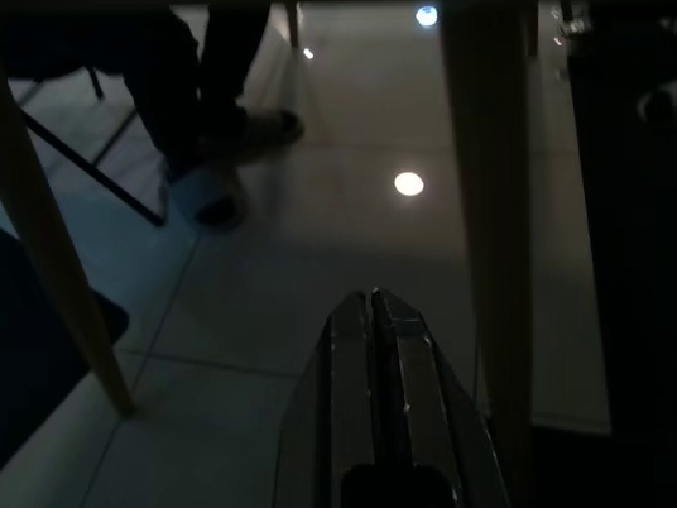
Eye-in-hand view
### Report the depth value at the spot at pixel <61, 406>.
Options: 35.5 inches | 21.8 inches
35.5 inches

### Report the depth value at the spot at pixel <498, 241>.
Options: 7.4 inches | 32.6 inches | 15.5 inches
15.5 inches

### Report the depth value at the spot at pixel <510, 339>.
Options: 4.8 inches | 7.5 inches | 18.4 inches | 11.7 inches
18.4 inches

### Report the depth value at the spot at pixel <413, 363>.
Options: 2.0 inches | 3.0 inches
3.0 inches

### Report the depth value at the spot at pixel <178, 368>.
Options: 12.8 inches | 35.3 inches | 21.3 inches
35.3 inches

